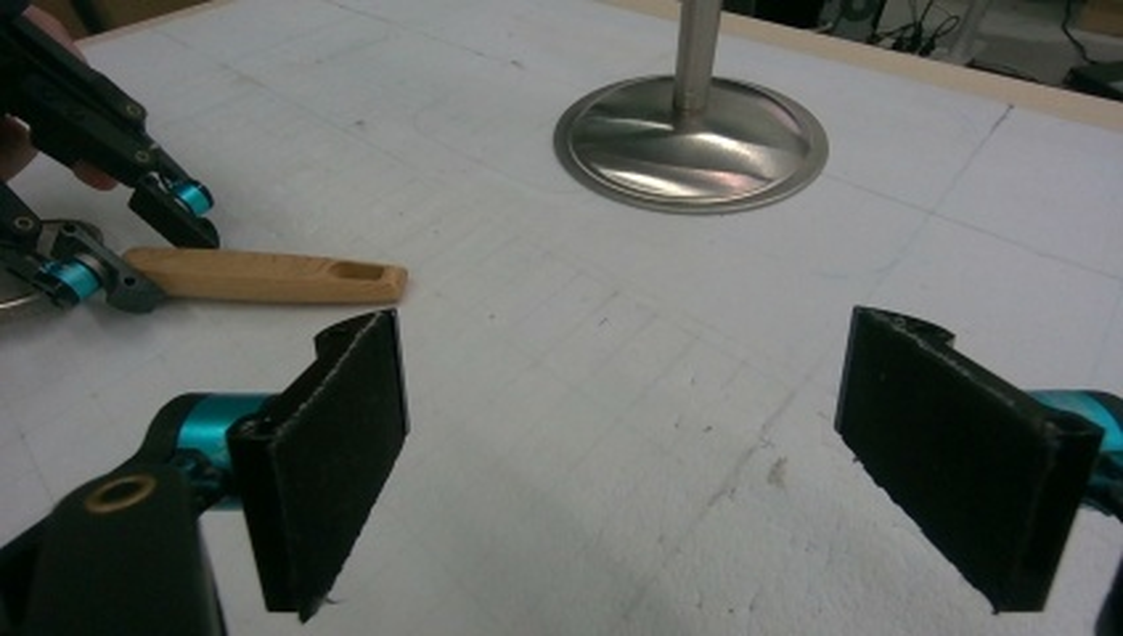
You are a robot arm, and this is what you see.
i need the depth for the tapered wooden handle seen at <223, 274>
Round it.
24 cm
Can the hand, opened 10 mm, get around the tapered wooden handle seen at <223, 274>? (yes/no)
no
